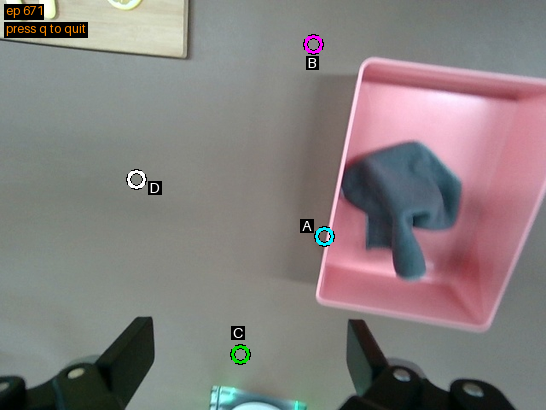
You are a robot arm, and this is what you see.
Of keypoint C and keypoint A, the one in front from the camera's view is keypoint A.
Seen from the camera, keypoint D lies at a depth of 0.547m.
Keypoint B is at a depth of 0.456m.
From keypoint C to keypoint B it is 0.553m.
